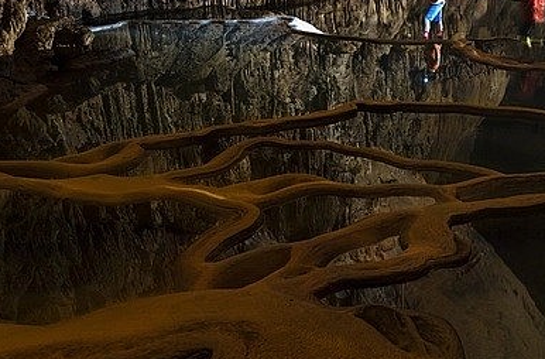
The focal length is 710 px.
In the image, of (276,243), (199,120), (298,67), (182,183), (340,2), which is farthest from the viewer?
(340,2)

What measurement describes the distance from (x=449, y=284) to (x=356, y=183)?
2.02m

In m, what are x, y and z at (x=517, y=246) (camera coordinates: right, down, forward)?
(1.82, 0.49, 5.27)

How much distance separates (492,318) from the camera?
4.30 metres

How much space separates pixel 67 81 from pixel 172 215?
16.9 feet

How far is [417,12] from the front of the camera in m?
15.5

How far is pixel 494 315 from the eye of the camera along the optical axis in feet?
14.2

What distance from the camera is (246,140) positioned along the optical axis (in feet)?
24.5

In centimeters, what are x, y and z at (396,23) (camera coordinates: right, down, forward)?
(255, -322, 1432)

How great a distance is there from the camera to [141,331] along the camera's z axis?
154 inches

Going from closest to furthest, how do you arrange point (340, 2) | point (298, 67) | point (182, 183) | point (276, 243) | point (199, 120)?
point (276, 243) < point (182, 183) < point (199, 120) < point (298, 67) < point (340, 2)

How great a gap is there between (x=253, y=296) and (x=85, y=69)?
24.6ft

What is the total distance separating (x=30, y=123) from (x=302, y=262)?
4.75m

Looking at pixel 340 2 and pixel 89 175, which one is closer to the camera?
pixel 89 175

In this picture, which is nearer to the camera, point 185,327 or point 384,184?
point 185,327

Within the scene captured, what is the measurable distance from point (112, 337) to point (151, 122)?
4.70 m

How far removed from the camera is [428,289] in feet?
15.3

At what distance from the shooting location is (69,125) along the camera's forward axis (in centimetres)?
831

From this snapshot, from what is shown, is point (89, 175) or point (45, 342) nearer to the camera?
point (45, 342)

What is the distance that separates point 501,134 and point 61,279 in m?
5.07

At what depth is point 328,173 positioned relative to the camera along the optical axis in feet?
22.5

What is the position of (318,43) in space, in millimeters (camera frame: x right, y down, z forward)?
(814, -2418, 12371)

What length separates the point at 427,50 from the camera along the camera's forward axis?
11.9m
